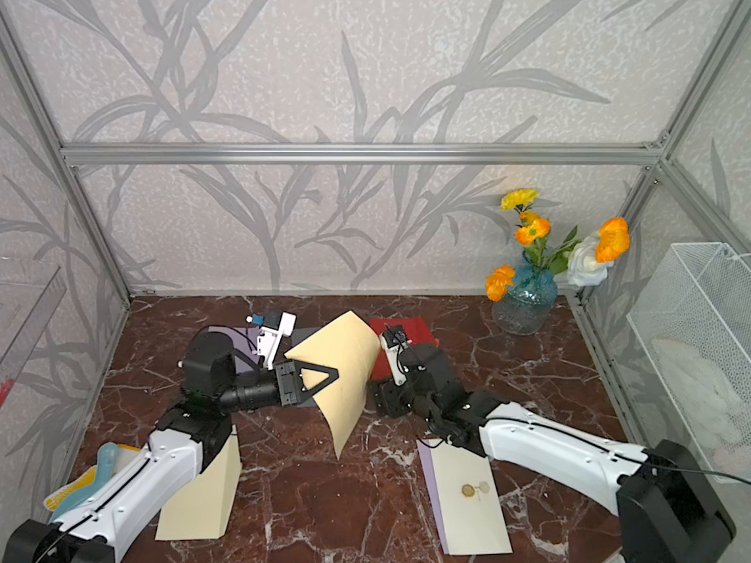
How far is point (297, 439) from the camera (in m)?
0.975
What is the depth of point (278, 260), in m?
1.197
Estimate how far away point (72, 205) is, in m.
1.024
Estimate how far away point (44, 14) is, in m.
0.788
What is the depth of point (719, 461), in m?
0.727
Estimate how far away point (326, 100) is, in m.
0.904
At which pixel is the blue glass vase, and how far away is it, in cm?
(529, 306), 107.5 cm
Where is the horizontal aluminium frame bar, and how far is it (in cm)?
(70, 154), 95.0 cm
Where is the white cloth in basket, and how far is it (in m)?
(713, 402), 0.777 m
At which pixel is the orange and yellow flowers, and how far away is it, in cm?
(587, 262), 82.9 cm
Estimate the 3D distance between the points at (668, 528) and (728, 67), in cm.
82.0
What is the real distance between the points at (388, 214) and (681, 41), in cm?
58.8
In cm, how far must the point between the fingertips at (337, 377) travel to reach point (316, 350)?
5.2
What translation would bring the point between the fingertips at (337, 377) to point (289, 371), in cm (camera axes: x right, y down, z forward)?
-6.6, -1.4, -6.4
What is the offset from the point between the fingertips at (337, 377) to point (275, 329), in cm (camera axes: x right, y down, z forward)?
-9.1, -7.4, -2.6
